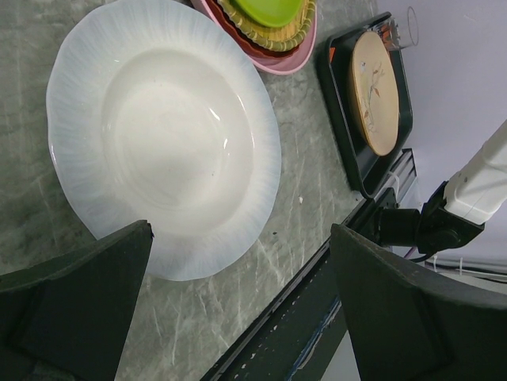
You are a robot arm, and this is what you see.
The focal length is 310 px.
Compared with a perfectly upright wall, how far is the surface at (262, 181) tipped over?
70°.
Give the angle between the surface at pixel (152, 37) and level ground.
20°.
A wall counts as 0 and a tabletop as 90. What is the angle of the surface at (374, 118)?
80°.
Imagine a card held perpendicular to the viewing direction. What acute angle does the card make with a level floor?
48°.
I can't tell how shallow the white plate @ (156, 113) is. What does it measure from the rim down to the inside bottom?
3 cm.
